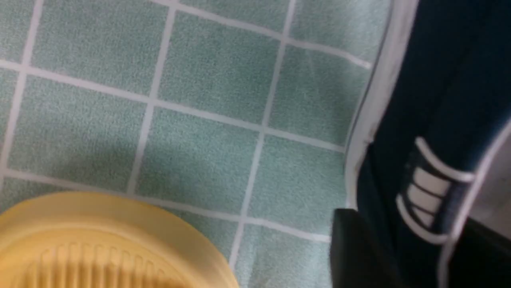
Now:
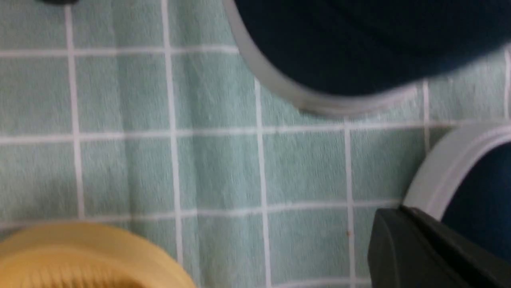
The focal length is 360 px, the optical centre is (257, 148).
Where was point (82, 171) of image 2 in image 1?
[147, 141]
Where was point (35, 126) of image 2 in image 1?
[106, 69]
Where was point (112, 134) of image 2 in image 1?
[194, 110]
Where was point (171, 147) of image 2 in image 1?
[256, 142]
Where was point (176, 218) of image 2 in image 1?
[239, 224]
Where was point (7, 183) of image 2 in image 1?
[50, 129]
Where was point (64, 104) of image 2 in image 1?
[149, 54]
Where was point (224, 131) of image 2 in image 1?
[320, 141]
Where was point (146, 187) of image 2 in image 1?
[216, 180]
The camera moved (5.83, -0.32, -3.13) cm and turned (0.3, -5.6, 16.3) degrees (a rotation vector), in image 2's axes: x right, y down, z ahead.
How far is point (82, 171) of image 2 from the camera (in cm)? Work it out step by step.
Same point in image 1: (147, 141)
Lens distortion: small
With the camera's turn undone = (147, 141) rotated by (-0.3, 5.6, -16.3) degrees = (187, 169)
Parallax in x = 187 - 82 = 105 px
Pixels from centre = 187 - 257 = -70 px
Depth = (focal length * move right - pixels from centre * move ahead) / parallax = (360 * 5.83 - (-70) * (-3.13)) / 105 = (2098.8 - 219.1) / 105 = 1879.7 / 105 = 17.9 cm
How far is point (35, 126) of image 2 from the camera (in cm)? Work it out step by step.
Same point in image 1: (106, 69)
Lens distortion: small
With the camera's turn undone = (106, 69) rotated by (-0.3, 5.6, -16.3) degrees = (131, 113)
Parallax in x = 131 - 35 = 96 px
Pixels from centre = 131 - 257 = -126 px
Depth = (focal length * move right - pixels from centre * move ahead) / parallax = (360 * 5.83 - (-126) * (-3.13)) / 96 = (2098.8 - 394.38) / 96 = 1704.42 / 96 = 17.8 cm
